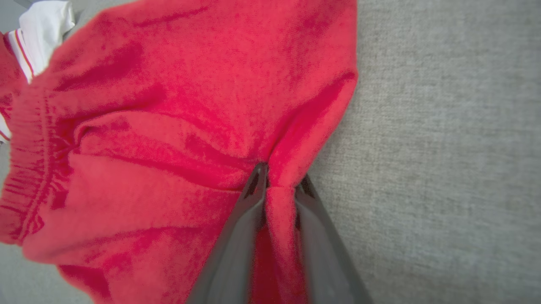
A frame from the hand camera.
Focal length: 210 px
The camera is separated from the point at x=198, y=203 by 11.0 cm.
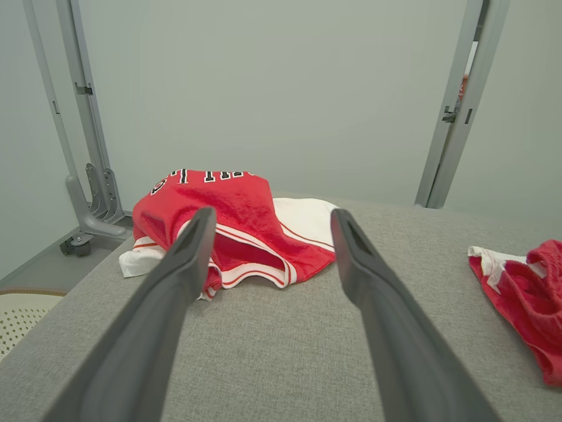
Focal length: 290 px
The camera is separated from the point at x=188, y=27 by 69.0 cm.
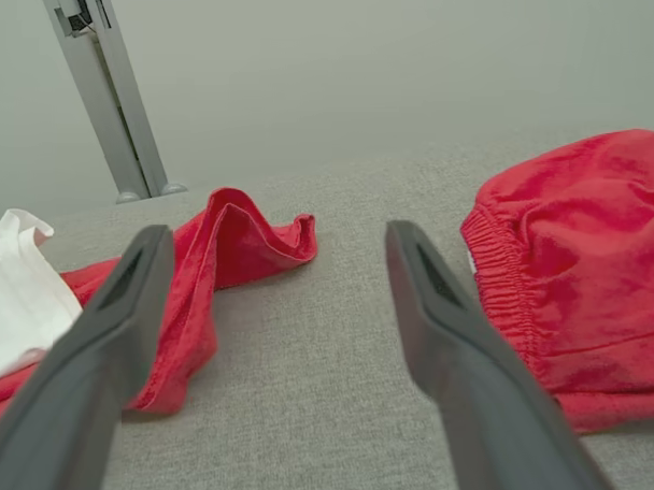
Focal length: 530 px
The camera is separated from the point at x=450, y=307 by 8.9 cm.
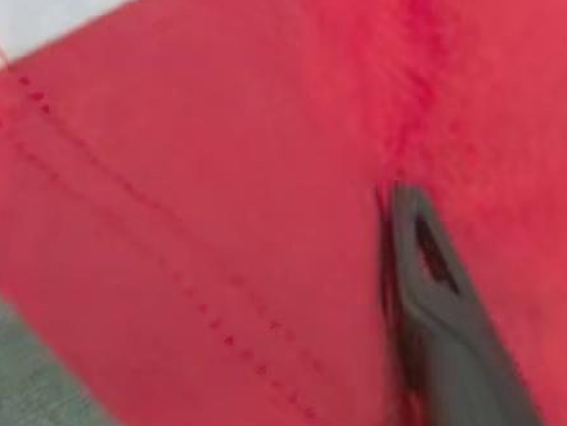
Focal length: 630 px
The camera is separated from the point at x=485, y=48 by 11.3 cm.
